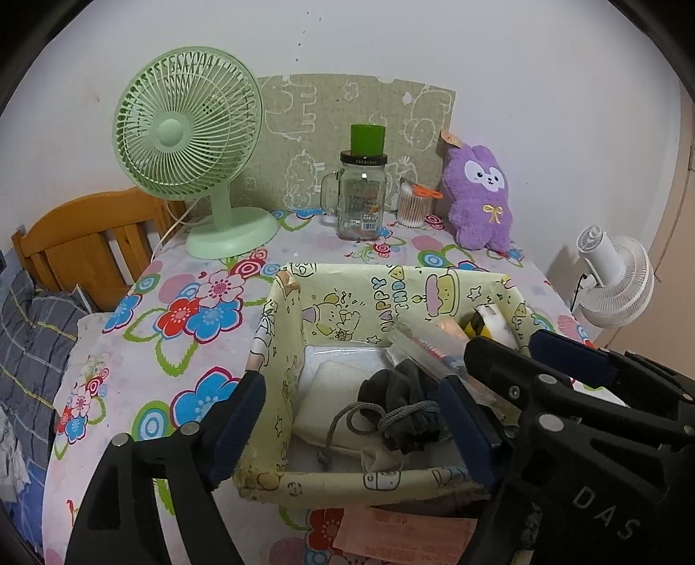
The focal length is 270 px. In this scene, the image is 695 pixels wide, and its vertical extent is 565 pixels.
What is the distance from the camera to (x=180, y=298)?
310 mm

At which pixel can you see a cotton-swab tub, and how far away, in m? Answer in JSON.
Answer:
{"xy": [413, 204], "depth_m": 0.453}

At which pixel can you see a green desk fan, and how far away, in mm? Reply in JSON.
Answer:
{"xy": [190, 144], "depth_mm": 231}

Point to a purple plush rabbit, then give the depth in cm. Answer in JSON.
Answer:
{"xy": [478, 195], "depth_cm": 40.7}

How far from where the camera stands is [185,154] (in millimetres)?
238

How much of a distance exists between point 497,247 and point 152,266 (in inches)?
24.32

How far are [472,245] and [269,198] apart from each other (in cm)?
41.2

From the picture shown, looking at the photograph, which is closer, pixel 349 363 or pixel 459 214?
pixel 349 363

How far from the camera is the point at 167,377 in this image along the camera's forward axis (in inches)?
8.69

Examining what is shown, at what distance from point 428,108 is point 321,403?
527mm

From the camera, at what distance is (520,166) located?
0.469 meters

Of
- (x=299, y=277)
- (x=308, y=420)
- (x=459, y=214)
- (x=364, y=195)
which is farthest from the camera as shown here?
(x=459, y=214)

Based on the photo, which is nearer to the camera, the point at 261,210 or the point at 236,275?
the point at 236,275

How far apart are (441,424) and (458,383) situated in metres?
0.063

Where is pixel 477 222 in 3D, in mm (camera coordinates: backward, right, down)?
(-414, 221, -142)

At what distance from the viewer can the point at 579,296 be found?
537mm

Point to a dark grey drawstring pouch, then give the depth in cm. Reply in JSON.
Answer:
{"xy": [408, 399], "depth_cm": 15.8}

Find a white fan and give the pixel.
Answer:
[616,278]

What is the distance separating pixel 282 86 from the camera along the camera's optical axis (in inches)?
14.13

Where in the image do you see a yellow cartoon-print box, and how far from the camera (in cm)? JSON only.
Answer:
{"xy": [334, 299], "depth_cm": 21.2}

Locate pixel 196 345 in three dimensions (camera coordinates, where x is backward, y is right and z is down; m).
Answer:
(-0.256, -0.168, 0.045)

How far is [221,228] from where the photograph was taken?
409 mm

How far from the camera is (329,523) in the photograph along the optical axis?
0.471 ft
